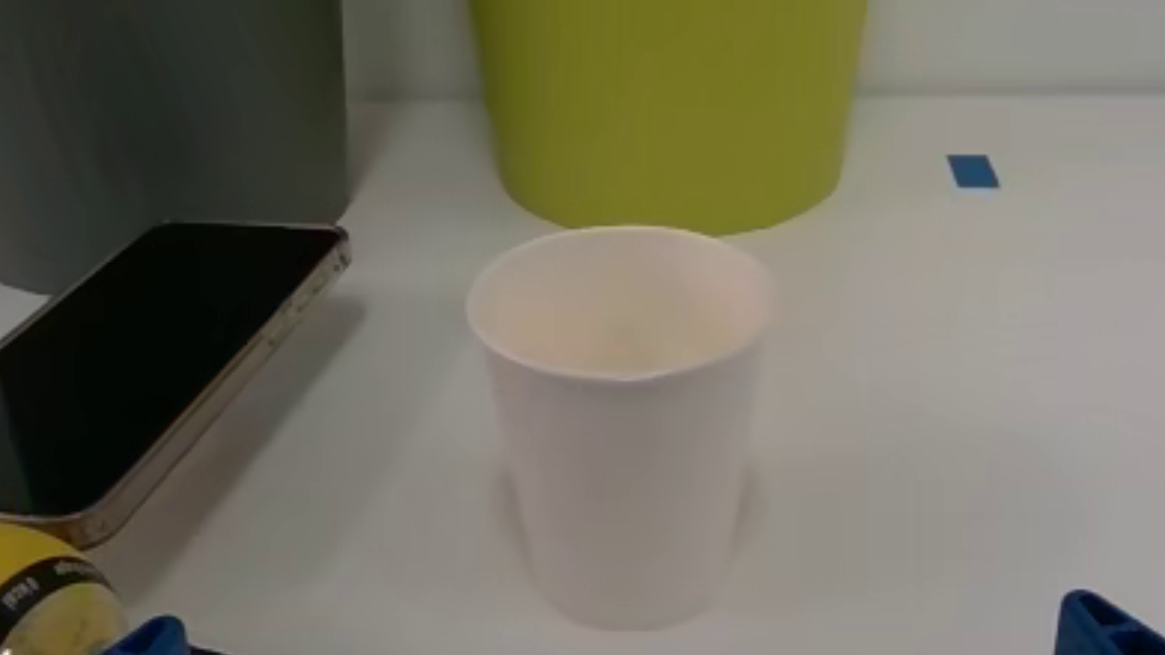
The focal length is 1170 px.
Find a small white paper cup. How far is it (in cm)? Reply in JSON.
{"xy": [621, 394], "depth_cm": 24.1}
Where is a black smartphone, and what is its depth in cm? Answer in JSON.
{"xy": [93, 400], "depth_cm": 31.0}
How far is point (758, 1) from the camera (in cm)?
43.0
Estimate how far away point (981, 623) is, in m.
0.29
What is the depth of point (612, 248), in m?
0.30
